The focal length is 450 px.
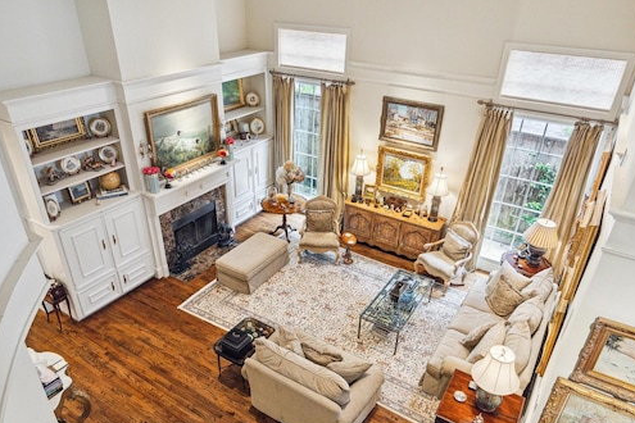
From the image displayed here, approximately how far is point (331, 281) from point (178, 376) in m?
2.72

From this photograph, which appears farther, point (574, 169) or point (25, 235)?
point (574, 169)

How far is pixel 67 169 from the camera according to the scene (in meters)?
5.63

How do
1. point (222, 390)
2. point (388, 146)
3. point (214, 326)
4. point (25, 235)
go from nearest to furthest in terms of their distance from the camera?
1. point (25, 235)
2. point (222, 390)
3. point (214, 326)
4. point (388, 146)

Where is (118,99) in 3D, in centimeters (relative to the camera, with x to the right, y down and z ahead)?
(-256, -144, 578)

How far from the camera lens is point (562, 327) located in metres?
3.69

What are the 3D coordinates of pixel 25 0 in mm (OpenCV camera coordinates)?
(-3244, -2332, 4997)

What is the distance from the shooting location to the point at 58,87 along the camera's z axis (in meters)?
5.22

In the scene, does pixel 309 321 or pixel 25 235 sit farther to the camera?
pixel 309 321

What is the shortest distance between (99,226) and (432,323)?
4.71 m

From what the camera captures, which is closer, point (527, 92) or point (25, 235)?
point (25, 235)

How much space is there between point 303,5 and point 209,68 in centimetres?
194

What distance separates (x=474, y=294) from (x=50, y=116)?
571 cm

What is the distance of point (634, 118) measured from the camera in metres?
3.99

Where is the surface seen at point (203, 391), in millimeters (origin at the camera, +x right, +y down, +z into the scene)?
(-1332, 2100, 5123)

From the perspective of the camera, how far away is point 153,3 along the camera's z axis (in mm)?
5824

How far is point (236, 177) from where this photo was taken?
8148 mm

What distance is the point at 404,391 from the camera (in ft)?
17.1

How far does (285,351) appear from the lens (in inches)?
179

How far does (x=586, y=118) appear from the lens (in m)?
5.80

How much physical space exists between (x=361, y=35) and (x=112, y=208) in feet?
14.8

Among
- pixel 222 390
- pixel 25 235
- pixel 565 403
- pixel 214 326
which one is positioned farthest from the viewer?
pixel 214 326

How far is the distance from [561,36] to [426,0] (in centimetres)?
184
